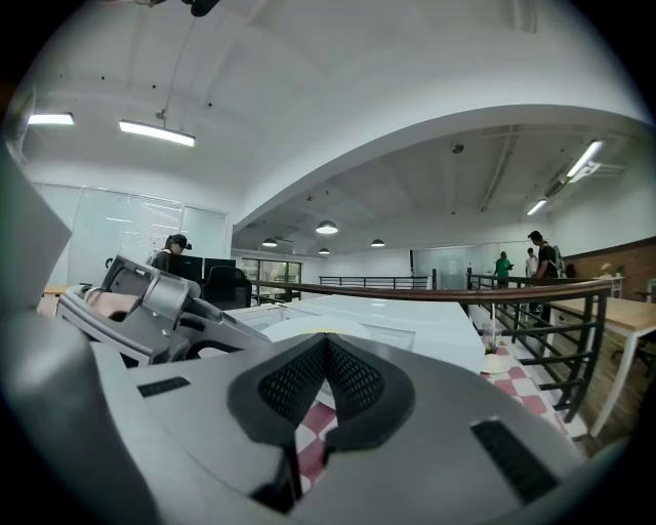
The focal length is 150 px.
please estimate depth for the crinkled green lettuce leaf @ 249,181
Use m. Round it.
There isn't a crinkled green lettuce leaf in this view.

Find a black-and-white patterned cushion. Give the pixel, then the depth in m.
No black-and-white patterned cushion in view, so I can't say.

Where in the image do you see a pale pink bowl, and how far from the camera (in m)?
The camera can't see the pale pink bowl from here.

